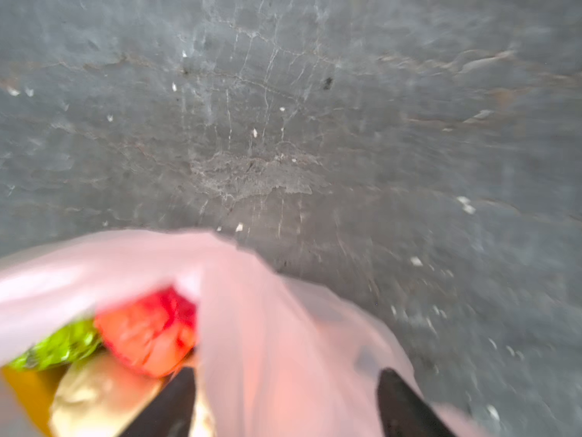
Query: Ignoring left-right and up-down, how far ahead of the fingers along the gripper's axis is the bumpy green ball?
Result: 0.057 m from the fingertips.
Query: Which way should the end effector shift to line up with the bumpy green ball, left or right?
Result: The answer is left.
